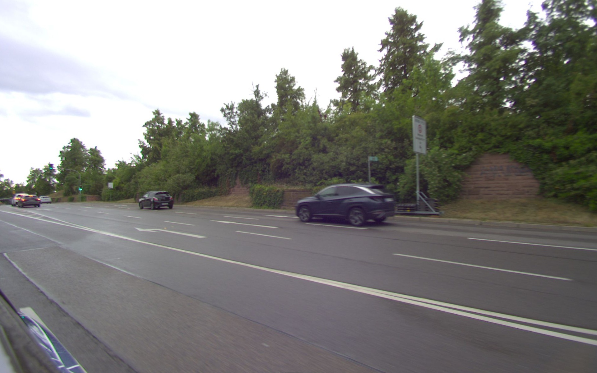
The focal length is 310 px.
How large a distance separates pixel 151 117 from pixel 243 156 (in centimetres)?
2820

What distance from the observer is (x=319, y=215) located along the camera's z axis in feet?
42.5

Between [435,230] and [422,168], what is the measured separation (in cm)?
551

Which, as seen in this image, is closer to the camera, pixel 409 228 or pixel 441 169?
pixel 409 228

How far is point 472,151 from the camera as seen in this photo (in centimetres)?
1427

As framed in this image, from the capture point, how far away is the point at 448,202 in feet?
45.9

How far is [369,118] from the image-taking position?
18372 millimetres

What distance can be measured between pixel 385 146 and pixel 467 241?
9616 mm

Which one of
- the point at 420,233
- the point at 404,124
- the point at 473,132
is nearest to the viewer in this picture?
the point at 420,233

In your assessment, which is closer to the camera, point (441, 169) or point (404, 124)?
point (441, 169)

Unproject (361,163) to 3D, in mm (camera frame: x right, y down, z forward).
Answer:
(3710, -1194, 16948)

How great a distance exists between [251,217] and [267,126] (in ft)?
51.1

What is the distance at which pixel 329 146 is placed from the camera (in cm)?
1919

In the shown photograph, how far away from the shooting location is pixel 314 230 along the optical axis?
1008 centimetres

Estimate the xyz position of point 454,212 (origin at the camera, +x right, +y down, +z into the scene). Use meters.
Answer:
(6.57, 1.09, 12.71)

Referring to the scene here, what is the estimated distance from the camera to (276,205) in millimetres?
20107

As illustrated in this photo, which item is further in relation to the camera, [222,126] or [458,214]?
[222,126]

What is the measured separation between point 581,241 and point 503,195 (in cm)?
627

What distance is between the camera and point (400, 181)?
651 inches

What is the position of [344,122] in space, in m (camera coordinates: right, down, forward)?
(3.32, -4.01, 20.27)

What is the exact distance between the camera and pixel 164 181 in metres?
34.0

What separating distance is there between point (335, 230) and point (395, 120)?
921 centimetres

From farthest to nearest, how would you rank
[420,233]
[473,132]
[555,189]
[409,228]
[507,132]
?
[473,132]
[507,132]
[555,189]
[409,228]
[420,233]
